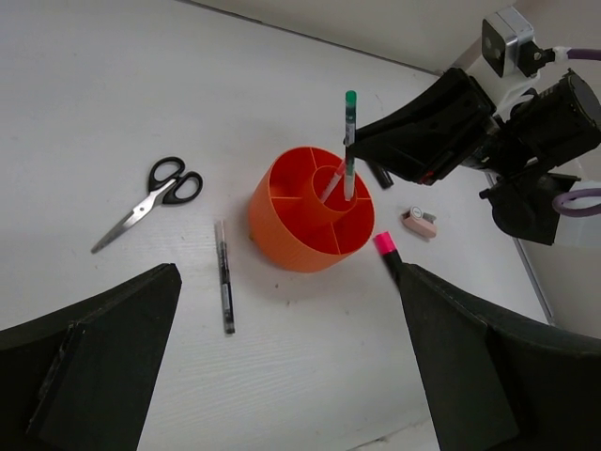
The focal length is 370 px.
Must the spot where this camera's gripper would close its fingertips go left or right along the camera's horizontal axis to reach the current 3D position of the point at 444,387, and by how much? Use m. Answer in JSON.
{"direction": "right", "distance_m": 0.046}

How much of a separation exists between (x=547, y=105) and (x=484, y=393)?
342mm

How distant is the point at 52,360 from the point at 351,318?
0.460m

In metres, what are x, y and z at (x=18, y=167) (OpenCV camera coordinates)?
(-0.304, -0.067, 0.388)

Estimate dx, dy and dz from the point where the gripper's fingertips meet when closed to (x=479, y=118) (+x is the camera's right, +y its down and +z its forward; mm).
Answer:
(157, -112, 164)

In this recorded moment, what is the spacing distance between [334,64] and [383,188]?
0.922 feet

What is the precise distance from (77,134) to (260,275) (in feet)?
0.906

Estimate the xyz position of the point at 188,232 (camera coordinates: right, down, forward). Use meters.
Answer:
(-0.140, 0.002, 0.448)

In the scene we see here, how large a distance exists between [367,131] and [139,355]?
0.958 ft

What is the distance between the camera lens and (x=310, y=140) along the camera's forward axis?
0.609m

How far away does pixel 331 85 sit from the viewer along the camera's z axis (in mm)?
694

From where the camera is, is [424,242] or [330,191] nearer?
[330,191]

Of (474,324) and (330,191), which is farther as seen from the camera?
(330,191)

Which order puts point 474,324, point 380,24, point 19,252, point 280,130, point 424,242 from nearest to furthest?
point 474,324 → point 19,252 → point 280,130 → point 424,242 → point 380,24

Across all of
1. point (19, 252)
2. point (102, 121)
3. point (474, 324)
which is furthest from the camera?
point (102, 121)

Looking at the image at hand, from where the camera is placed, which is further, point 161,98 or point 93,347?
point 161,98

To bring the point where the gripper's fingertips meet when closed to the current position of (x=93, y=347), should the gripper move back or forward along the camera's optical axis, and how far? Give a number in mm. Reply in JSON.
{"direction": "back", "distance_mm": 61}

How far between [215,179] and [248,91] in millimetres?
183

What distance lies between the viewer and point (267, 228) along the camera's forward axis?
430 millimetres

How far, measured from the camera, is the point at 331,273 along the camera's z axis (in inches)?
20.57

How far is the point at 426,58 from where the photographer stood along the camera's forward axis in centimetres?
88.2

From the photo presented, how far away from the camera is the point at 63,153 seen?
416 millimetres

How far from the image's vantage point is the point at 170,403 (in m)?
0.368

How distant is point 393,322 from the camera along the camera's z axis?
539mm

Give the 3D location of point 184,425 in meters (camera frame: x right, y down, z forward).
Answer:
(-0.119, 0.195, 0.366)

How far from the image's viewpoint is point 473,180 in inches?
31.20

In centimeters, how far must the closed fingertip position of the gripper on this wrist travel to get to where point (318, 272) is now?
36.7
